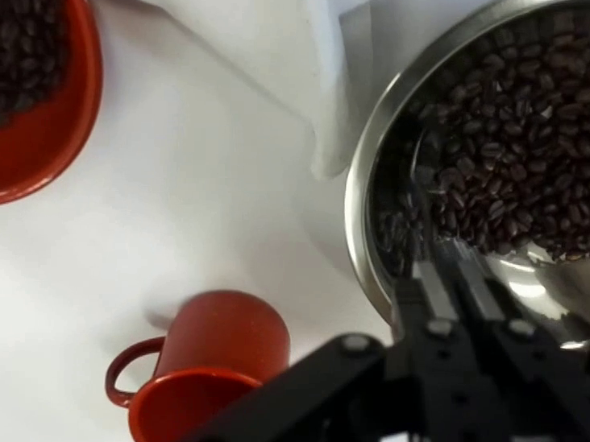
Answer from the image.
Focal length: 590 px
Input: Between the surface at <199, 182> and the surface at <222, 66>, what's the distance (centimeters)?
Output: 6.9 cm
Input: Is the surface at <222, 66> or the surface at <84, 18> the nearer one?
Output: the surface at <84, 18>
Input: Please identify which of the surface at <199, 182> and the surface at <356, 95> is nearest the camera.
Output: the surface at <356, 95>
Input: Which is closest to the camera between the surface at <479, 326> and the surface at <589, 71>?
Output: the surface at <479, 326>
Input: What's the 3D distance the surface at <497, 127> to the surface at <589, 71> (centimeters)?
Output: 4.9 cm
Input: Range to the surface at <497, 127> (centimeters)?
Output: 29.7 cm
